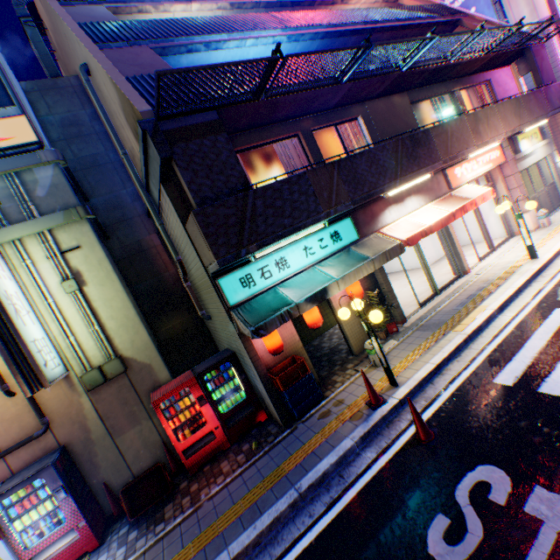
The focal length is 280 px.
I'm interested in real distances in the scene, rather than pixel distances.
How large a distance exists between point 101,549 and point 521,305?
11.6m

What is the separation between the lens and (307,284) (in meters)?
7.18

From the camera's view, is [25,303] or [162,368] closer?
[25,303]

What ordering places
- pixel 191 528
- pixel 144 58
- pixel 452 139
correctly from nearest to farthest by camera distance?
pixel 191 528
pixel 144 58
pixel 452 139

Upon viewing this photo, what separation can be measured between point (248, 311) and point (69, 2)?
1123 cm

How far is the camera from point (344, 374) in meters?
8.10

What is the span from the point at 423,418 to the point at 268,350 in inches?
143

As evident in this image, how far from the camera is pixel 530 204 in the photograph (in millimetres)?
8945

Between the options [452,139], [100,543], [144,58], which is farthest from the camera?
[452,139]

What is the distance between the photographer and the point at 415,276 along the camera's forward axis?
1384cm

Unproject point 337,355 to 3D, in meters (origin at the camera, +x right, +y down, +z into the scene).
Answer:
(1.93, 2.55, 9.44)

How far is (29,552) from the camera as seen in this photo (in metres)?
5.47

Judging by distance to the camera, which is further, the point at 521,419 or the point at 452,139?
the point at 452,139

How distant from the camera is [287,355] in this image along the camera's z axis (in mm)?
7875

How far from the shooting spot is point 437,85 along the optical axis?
11156 millimetres

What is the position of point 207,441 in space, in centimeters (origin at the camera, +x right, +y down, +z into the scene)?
(-181, 404, 700)

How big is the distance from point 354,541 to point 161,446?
17.8 ft

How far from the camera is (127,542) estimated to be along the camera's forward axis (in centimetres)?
569

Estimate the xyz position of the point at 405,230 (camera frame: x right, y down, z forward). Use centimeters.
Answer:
(394, -155, 880)

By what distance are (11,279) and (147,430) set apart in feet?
15.6

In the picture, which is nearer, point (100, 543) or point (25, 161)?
point (100, 543)

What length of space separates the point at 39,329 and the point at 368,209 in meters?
9.05

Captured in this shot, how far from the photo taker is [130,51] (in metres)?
7.21
